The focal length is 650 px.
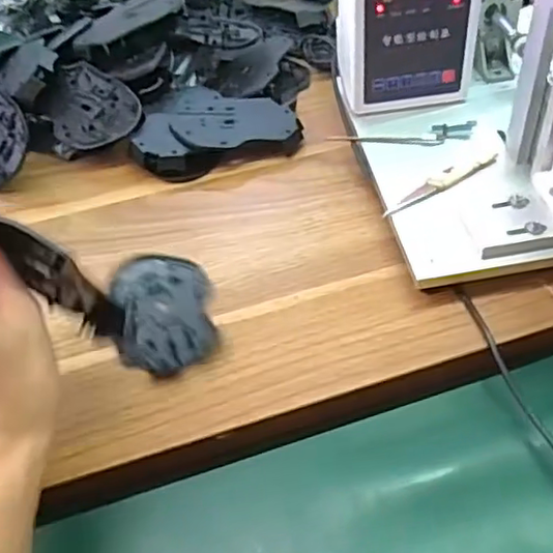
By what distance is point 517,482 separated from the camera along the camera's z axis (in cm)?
39.2

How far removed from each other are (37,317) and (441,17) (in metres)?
0.396

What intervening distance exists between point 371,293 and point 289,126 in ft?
0.653

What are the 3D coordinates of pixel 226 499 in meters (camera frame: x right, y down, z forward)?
(-0.031, 0.137, 0.400)

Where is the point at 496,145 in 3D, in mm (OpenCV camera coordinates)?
(185, -110, 539)

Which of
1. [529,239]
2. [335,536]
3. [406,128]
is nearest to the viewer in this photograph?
[335,536]

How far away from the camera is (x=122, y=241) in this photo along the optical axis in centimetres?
52.7

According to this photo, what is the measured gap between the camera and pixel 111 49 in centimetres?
65.0

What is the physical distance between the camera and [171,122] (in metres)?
0.595

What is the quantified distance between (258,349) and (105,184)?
23.5 centimetres

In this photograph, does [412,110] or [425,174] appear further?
[412,110]

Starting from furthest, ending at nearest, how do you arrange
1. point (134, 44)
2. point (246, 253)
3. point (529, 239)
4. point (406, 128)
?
point (134, 44)
point (406, 128)
point (246, 253)
point (529, 239)

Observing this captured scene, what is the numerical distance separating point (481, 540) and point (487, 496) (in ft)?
0.090

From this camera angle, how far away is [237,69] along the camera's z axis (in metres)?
0.700

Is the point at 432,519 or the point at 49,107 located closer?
the point at 432,519

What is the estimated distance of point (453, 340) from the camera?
43.4 cm

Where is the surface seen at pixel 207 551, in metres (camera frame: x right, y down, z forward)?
(-0.040, 0.160, 0.379)

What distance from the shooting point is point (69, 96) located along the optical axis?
2.002 ft

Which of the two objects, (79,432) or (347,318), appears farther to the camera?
(347,318)

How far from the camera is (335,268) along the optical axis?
48.8 centimetres

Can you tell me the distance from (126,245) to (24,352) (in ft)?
0.633

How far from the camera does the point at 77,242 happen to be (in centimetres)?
51.9

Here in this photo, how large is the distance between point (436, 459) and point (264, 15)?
23.02 inches
